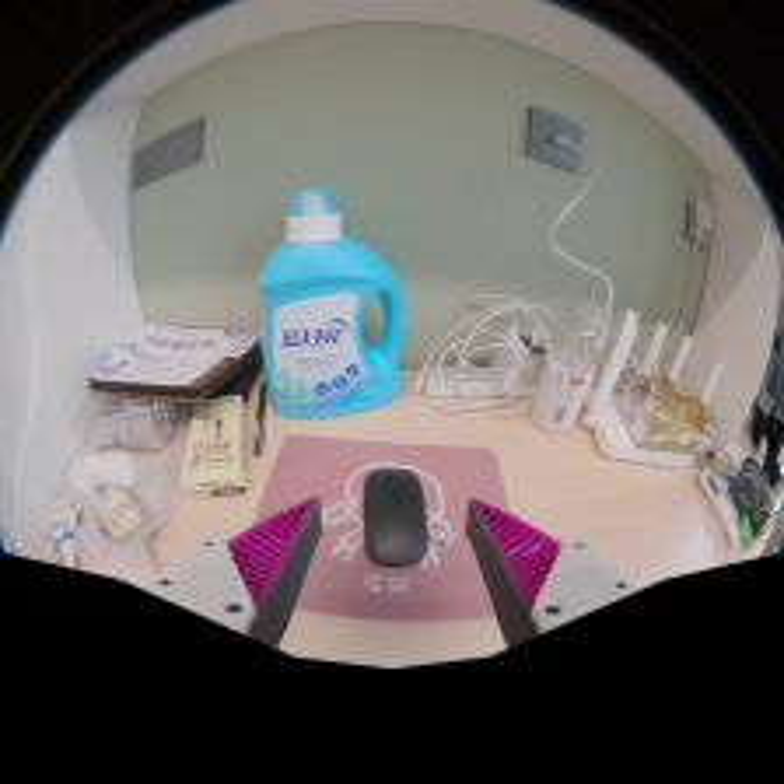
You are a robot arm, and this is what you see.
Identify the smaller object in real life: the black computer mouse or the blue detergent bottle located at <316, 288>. the black computer mouse
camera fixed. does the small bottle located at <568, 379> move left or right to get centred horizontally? left
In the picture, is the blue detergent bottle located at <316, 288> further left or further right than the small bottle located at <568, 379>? left
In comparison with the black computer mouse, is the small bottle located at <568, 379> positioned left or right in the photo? right
